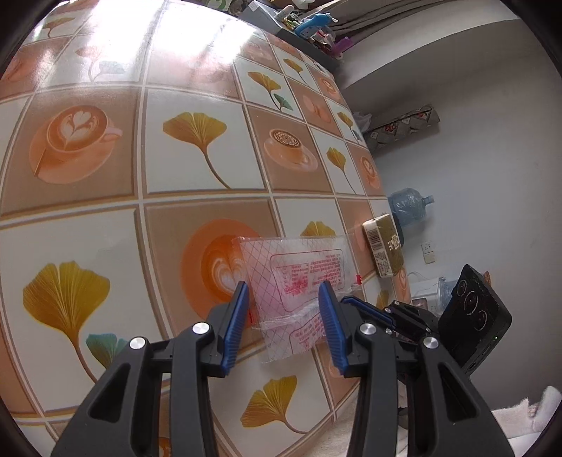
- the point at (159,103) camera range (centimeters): 11.5
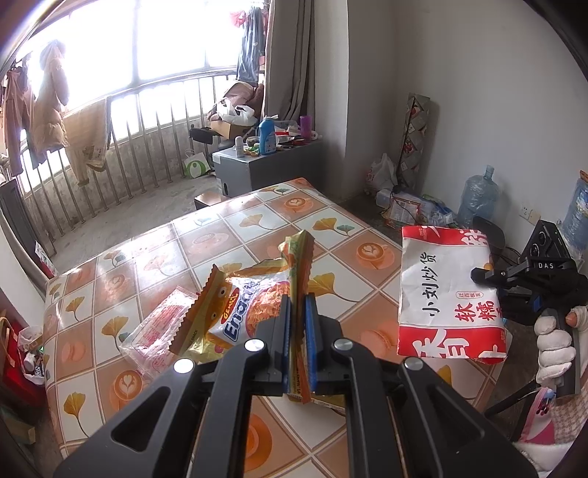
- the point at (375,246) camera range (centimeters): 35.0
